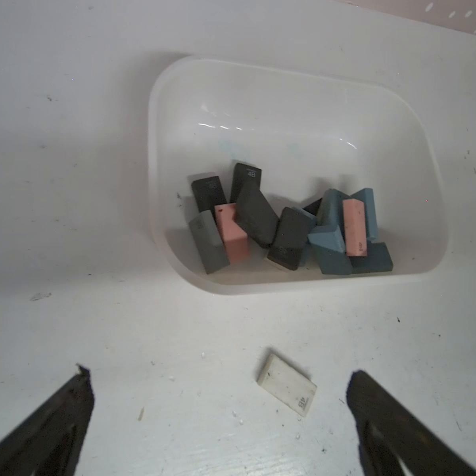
Q1. I want to add a text label beside the eraser on its side facing the gripper. Should it go to the left or right of the eraser?
A1. Left.

Q2. Which of right or left would make the claim 'the eraser isn't on the gripper's ___' the truth, judging by the camera view?
A2. Left.

